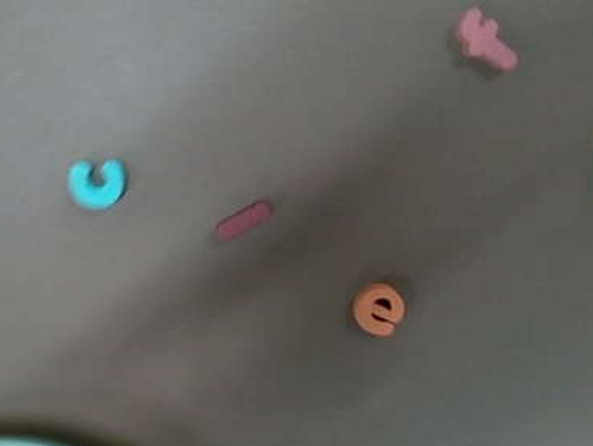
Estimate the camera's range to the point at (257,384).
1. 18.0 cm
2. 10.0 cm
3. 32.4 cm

3

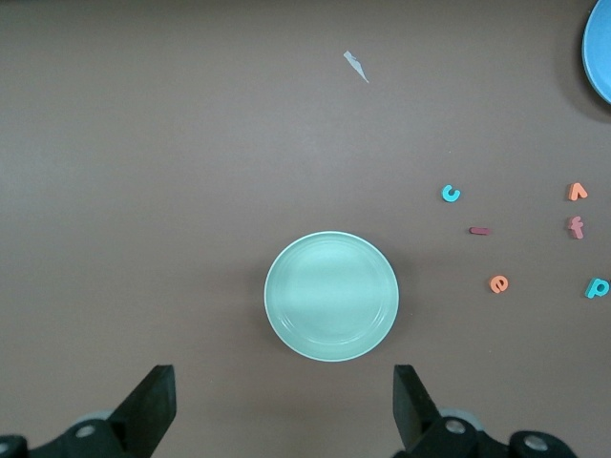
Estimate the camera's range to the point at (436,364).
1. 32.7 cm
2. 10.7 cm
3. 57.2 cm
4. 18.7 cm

3

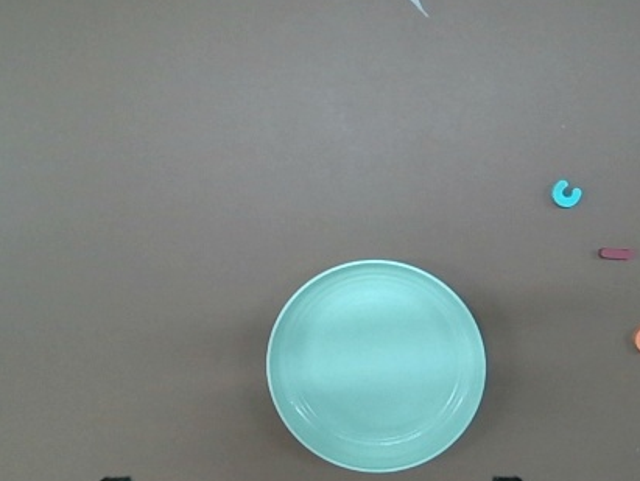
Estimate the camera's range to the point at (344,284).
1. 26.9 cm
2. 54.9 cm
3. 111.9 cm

2

